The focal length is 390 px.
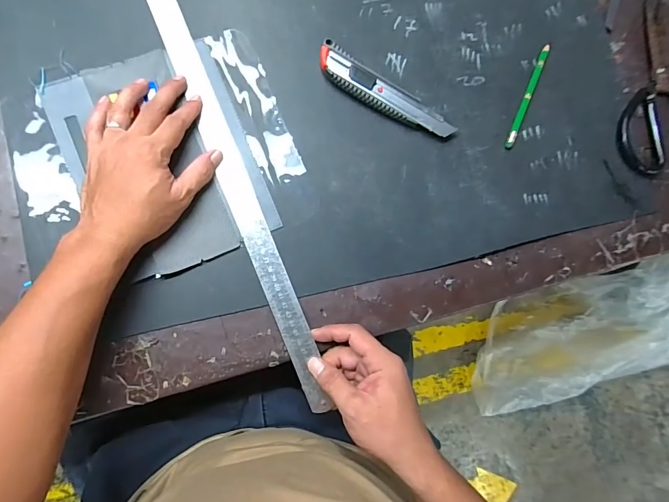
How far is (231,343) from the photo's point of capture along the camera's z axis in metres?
0.39

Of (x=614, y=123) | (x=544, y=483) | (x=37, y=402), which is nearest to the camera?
(x=37, y=402)

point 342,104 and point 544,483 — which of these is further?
point 544,483

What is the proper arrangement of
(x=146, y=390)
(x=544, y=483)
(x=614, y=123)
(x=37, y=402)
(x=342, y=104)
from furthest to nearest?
(x=544, y=483) → (x=614, y=123) → (x=342, y=104) → (x=146, y=390) → (x=37, y=402)

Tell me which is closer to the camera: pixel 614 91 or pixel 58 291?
pixel 58 291

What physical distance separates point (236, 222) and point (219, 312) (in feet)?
0.31

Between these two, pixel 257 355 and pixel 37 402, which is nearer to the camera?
pixel 37 402

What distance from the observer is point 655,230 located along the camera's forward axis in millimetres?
479

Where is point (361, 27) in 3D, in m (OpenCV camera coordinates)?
(0.029, -0.251, 0.439)

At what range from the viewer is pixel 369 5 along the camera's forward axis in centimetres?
44.5

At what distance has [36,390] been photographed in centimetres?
26.7

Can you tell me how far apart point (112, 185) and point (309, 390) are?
0.27m

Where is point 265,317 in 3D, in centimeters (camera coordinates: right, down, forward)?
(-7.1, 6.8, 39.3)

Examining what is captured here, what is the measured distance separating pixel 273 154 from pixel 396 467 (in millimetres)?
319

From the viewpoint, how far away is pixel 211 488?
31.9cm

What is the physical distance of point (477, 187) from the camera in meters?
0.44

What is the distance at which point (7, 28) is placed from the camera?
37.0cm

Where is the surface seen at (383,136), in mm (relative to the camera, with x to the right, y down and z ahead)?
(53, -125, 430)

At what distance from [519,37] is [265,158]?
336 millimetres

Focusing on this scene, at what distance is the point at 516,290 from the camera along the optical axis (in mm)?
441

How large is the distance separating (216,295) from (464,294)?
0.860ft

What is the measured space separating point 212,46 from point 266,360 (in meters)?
0.34

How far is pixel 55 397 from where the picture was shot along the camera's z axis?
0.908 feet
